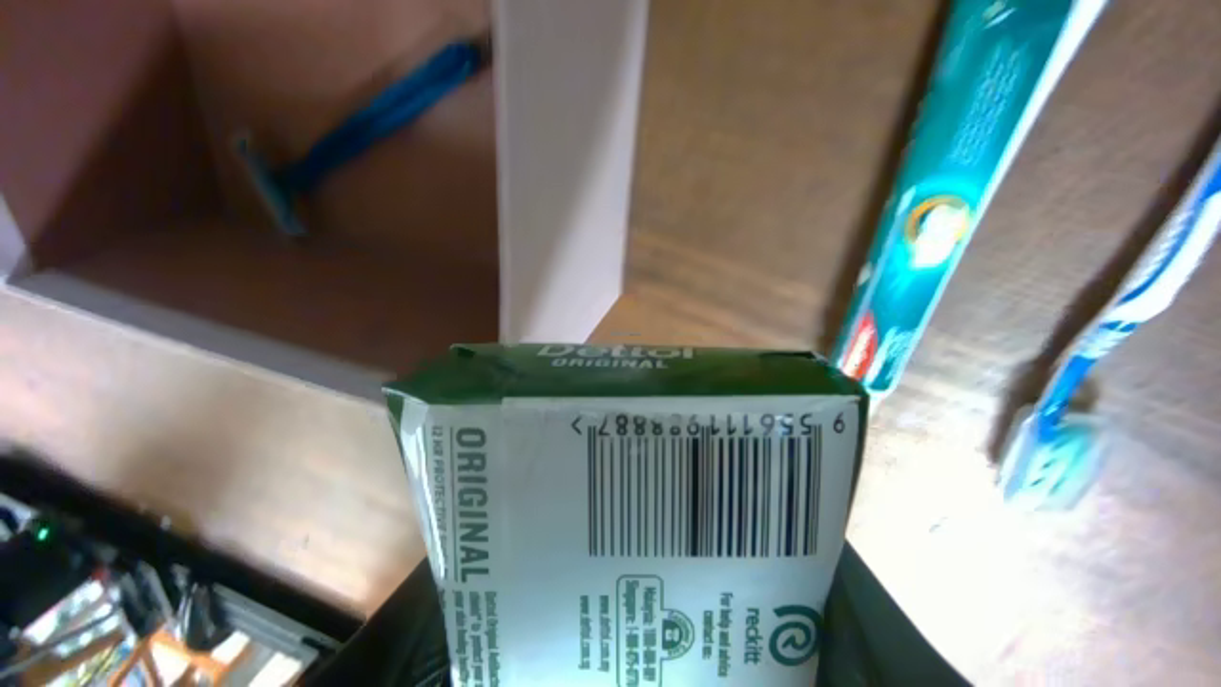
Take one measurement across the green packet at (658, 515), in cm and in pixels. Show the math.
True size ≈ 4.8 cm
Opposite edges: (420, 515), (848, 515)
Apparent size = 848 - 420 = 428 px
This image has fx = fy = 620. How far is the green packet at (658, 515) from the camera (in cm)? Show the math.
Depth = focal length · true size / apparent size = 620 · 4.8 / 428 = 7.0 cm
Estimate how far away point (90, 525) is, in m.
0.485
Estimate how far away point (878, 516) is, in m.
0.245
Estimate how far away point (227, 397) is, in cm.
36.1
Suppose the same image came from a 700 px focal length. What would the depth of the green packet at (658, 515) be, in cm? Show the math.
Depth = focal length · true size / apparent size = 700 · 4.8 / 428 = 7.9 cm
